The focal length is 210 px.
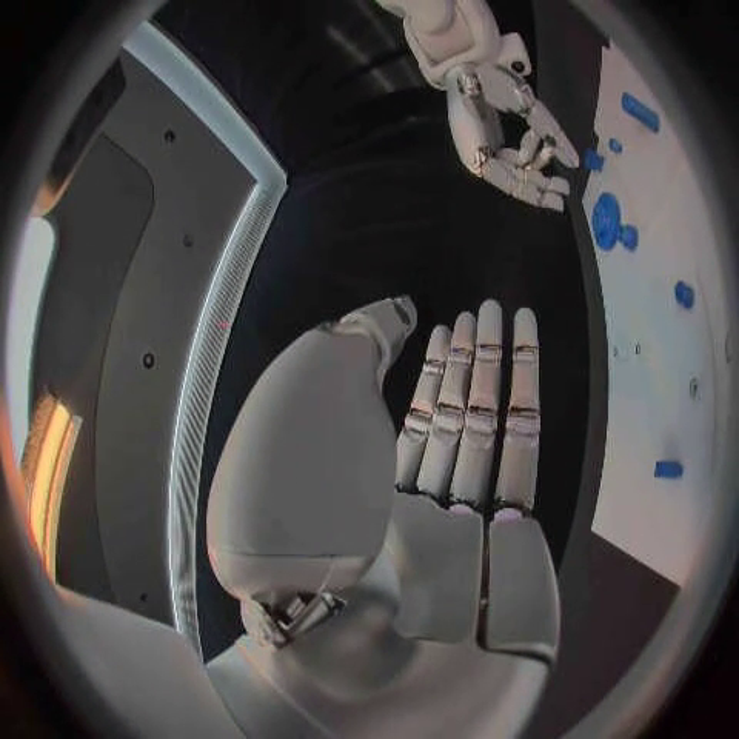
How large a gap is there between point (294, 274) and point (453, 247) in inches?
27.76

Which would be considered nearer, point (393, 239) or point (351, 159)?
point (393, 239)

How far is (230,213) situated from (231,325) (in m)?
0.59

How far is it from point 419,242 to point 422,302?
19.4 centimetres

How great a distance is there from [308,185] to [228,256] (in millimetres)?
622

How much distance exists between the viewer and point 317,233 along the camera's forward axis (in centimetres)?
91.6

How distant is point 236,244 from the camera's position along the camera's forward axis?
105.7 cm

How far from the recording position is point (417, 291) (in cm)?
61.6

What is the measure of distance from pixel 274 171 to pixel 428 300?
4.687 ft

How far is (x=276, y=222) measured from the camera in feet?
3.83

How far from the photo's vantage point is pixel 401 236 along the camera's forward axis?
0.69 metres

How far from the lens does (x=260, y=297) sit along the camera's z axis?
3.297 ft

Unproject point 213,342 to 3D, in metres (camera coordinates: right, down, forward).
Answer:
(-0.945, -0.126, 1.004)

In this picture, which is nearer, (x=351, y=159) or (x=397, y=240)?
(x=397, y=240)

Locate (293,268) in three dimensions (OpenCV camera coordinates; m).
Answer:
(-0.394, -0.395, 0.930)

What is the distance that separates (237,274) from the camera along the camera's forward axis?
1089 millimetres

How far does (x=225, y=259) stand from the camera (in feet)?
3.33

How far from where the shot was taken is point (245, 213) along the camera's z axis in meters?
1.07

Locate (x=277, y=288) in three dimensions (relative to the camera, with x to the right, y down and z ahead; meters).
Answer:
(-0.480, -0.324, 0.949)

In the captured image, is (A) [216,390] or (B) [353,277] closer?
(B) [353,277]

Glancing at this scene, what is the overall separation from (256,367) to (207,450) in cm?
59.1
